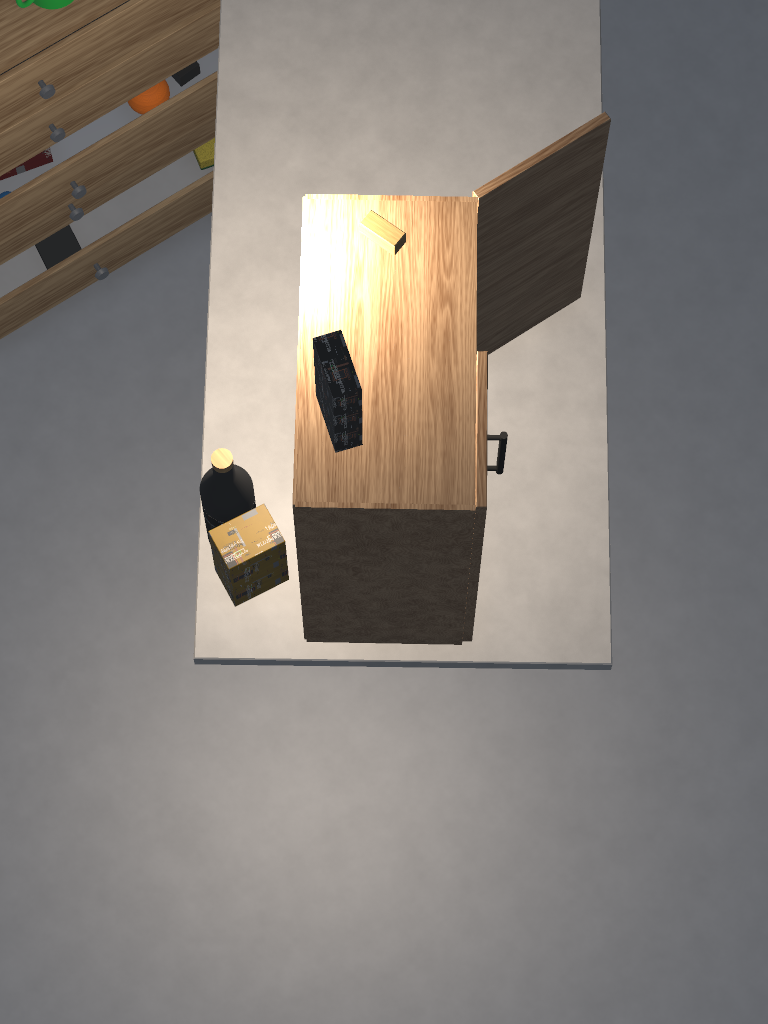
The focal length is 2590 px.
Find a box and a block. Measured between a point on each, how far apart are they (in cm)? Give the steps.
Box: at (249, 555), depth ~ 363.9 cm
Block: at (382, 232), depth ~ 335.0 cm
Offset across the image ~ 46.1 cm
Depth offset = 363.9 - 335.0 = 28.9 cm
Distance = sqrt(offset across the image**2 + depth offset**2) = sqrt(46.1**2 + 28.9**2) = 54.4 cm
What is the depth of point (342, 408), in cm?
314.5
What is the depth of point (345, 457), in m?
3.271
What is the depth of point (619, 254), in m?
4.962
